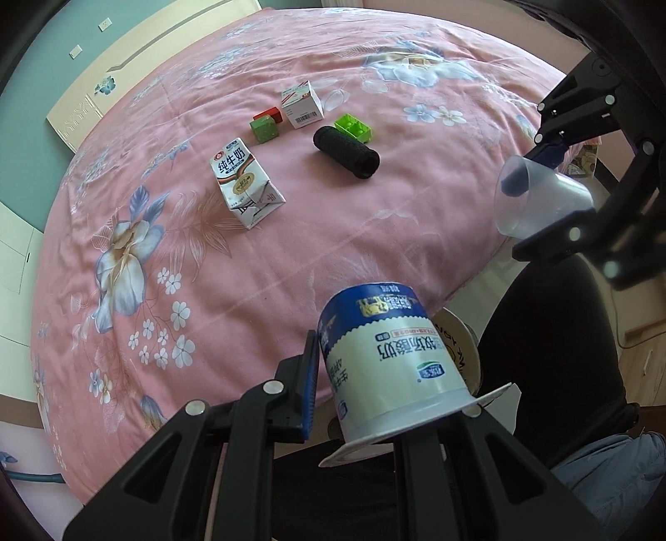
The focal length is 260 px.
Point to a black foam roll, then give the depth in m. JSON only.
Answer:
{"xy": [348, 152], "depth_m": 0.230}

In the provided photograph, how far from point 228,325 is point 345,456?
0.172m

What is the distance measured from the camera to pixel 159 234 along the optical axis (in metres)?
0.274

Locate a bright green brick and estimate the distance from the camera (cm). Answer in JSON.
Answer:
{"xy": [354, 127], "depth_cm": 25.8}

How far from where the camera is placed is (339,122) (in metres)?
0.264

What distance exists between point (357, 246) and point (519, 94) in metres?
0.442

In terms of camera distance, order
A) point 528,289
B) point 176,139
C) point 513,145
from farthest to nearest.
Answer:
point 176,139
point 528,289
point 513,145

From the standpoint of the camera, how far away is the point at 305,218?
235 millimetres

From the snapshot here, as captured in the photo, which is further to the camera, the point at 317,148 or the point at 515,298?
the point at 515,298

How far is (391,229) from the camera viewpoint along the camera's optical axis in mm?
222

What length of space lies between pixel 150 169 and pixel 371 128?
403 mm

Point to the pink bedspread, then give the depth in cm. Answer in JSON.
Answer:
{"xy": [291, 258], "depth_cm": 22.2}

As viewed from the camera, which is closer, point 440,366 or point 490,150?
point 440,366

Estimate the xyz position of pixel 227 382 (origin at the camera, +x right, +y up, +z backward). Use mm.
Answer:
(-100, -98, -206)

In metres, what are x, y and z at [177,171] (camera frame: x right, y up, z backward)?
(-0.254, 0.169, -0.329)

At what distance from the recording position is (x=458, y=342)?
1.515 feet

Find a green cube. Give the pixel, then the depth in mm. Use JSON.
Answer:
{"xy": [263, 128], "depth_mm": 295}

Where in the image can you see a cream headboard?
(104, 83)

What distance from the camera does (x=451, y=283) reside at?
0.266 meters

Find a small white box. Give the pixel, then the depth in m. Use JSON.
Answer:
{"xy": [302, 104], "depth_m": 0.275}

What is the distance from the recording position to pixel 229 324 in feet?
0.706

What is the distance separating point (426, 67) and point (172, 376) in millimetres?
586

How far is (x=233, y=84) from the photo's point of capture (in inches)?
16.84
